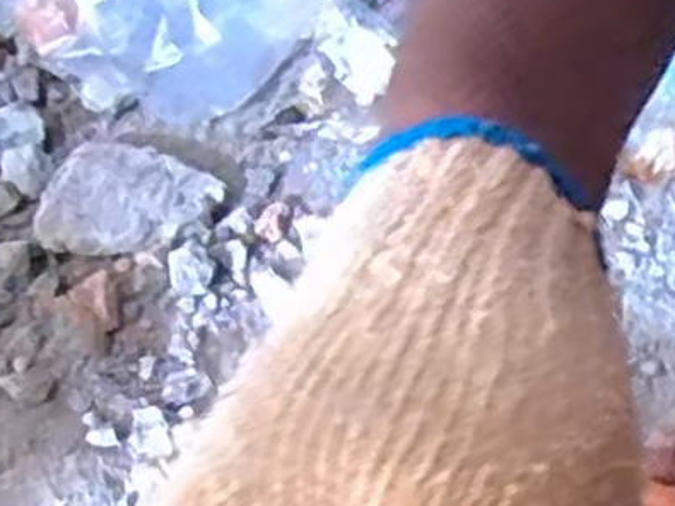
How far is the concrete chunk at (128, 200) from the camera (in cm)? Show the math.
Opposite edges: (39, 199), (225, 197)
Real size ≈ 10.6 cm
Size in pixels = √((225 − 39)² + (199 − 197)²) = 186 px
Focal length ≈ 1170 px
Depth = focal length × real size / size in pixels = 1170 × 10.6 / 186 = 66.7 cm
